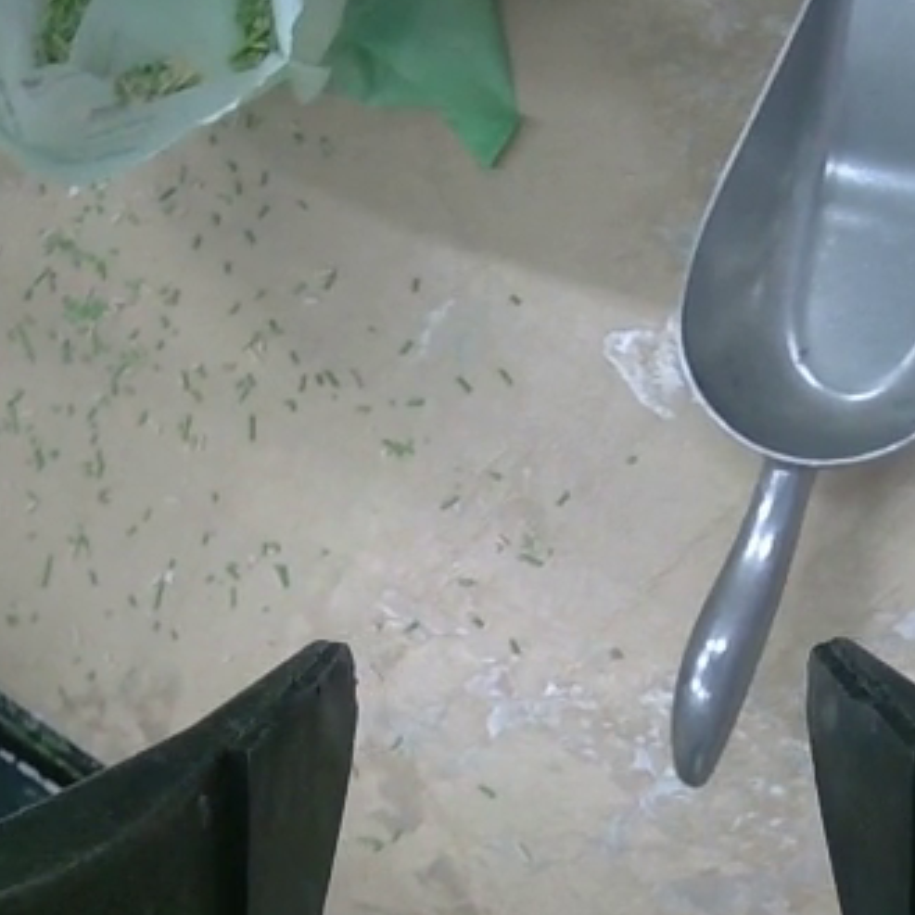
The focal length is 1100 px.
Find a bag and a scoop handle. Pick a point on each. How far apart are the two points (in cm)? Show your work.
Bag: pixel (90, 6), depth ≈ 32.3 cm
Scoop handle: pixel (741, 610), depth ≈ 29.2 cm
Difference across the image ≈ 26.0 cm
Depth difference = 32.3 - 29.2 = 3.1 cm
Total distance = √(difference across the image² + depth difference²) = √(26.0² + 3.1²) = 26.2 cm
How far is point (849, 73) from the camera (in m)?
0.298
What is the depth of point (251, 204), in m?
0.407
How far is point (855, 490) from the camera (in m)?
0.317
